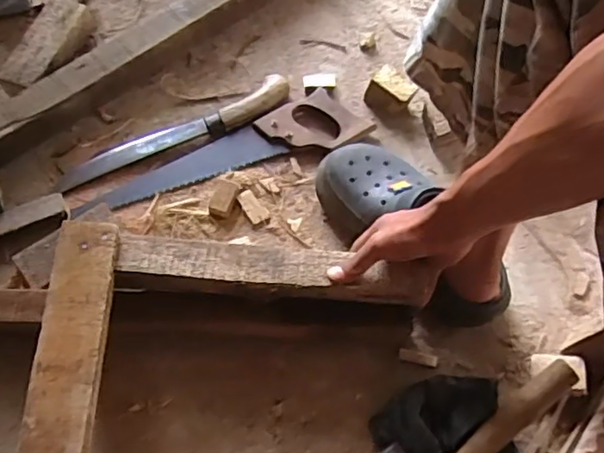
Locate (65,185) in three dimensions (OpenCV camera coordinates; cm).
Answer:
(-32.0, -5.5, 76.7)

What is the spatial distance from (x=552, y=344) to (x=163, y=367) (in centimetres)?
45.8

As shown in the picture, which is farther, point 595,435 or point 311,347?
point 311,347

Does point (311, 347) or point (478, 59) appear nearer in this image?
point (478, 59)

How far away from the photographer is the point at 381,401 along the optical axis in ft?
2.21

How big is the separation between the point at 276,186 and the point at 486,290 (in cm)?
29.2

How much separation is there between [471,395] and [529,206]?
0.806ft

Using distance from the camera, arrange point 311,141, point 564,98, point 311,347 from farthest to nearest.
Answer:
1. point 311,141
2. point 311,347
3. point 564,98

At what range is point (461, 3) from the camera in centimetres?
53.4

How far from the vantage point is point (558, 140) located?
40.0 centimetres

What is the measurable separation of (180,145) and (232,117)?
8.2 centimetres

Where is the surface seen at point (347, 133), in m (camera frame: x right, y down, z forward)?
(0.060, -0.128, 0.824)

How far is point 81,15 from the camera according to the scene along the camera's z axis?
828mm

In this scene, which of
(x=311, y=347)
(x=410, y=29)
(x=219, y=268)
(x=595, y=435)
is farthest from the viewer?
(x=410, y=29)

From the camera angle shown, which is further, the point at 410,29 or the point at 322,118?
the point at 410,29

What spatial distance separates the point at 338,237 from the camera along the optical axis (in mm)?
756

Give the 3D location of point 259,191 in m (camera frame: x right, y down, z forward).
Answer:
(-0.058, -0.046, 0.781)

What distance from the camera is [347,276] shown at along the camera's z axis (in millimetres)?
594

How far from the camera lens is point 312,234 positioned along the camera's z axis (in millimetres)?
767

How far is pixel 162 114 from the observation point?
2.732 ft

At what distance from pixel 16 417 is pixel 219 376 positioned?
0.23 metres

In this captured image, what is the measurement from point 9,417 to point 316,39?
26.59 inches

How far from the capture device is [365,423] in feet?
2.18
